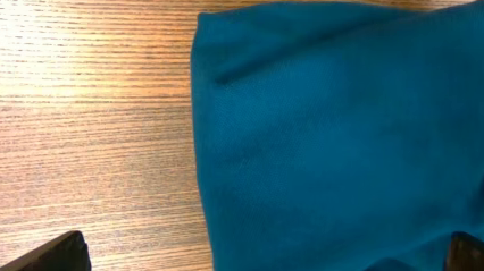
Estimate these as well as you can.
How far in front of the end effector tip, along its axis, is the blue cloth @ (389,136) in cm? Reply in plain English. That'd be 8.4 cm.
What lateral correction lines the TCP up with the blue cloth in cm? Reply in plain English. That's 5.8 cm to the right.
